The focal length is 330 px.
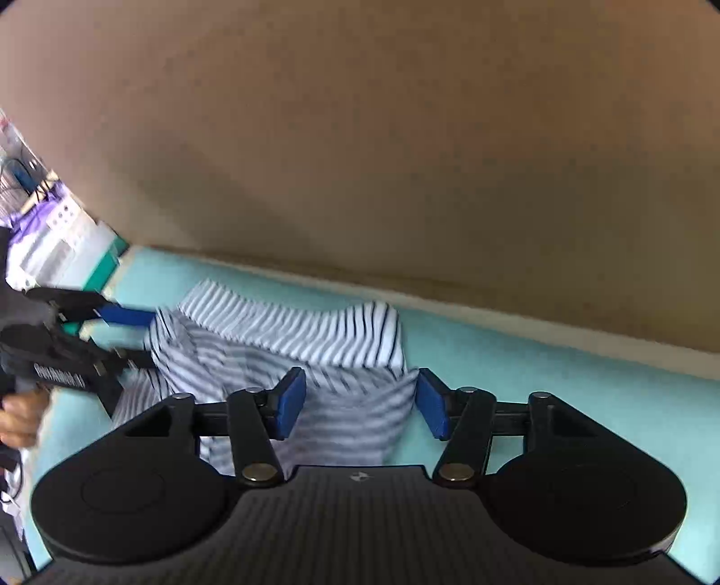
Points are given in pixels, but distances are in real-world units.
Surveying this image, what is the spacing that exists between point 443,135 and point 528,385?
14.5 centimetres

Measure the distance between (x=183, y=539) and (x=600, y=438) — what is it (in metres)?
0.087

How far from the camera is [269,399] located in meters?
0.098

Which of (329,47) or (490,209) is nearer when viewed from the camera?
(329,47)

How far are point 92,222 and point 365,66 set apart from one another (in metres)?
0.523

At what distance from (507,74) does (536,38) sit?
0.016 meters

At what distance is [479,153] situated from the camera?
4.21 inches

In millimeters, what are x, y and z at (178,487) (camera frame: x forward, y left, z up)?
(48, 34, -35)

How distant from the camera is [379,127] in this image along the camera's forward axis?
0.114 m

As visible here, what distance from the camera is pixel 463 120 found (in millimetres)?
98

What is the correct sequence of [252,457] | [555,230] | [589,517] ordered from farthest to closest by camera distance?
[555,230], [252,457], [589,517]

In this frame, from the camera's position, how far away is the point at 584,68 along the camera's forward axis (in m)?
0.061

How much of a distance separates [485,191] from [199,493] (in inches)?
5.20

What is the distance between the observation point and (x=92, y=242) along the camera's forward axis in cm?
39.5

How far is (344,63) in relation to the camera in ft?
0.304

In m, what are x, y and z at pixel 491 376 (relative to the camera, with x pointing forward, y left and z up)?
(0.186, -0.076, -0.046)

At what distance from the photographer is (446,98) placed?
3.64 inches

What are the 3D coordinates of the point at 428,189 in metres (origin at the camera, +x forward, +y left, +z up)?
(0.135, -0.027, 0.046)

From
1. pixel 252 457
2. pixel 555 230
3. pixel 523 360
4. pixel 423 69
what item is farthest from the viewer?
pixel 523 360

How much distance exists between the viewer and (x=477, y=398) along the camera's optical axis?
90 millimetres

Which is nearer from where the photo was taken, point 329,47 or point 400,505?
point 400,505

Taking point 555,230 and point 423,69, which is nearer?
point 423,69
